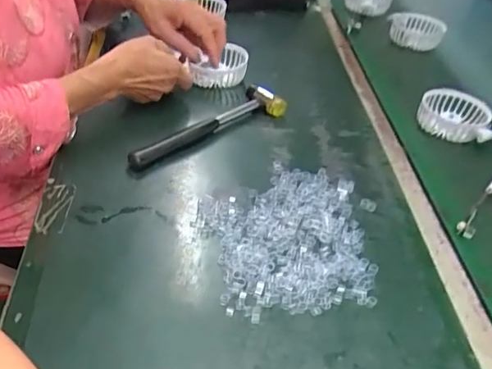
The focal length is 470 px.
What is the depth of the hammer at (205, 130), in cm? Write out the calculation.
Edges: (127, 159), (281, 98)
Actual span parallel to the image plane ≈ 21.3 cm
Apparent span = √((281 − 127)² + (159 − 98)²) = 166 px
Distance from the camera = focal length × actual span / apparent span = 470 × 21.3 / 166 = 60.3 cm
